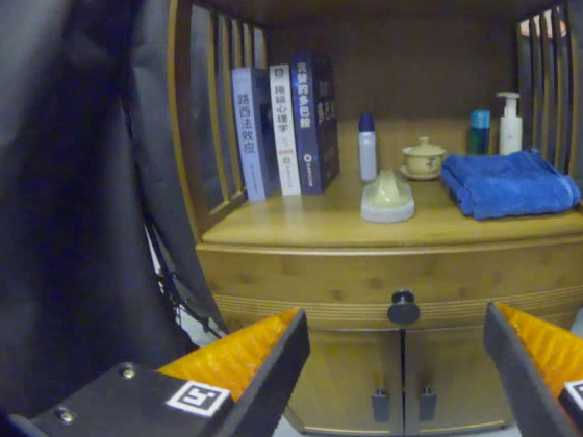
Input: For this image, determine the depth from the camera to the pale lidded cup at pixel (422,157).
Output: Approximately 55.5 cm
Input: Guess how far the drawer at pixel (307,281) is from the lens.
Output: Approximately 42.0 cm
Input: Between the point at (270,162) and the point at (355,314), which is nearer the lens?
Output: The point at (355,314)
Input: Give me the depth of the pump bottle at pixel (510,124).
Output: Approximately 51.2 cm
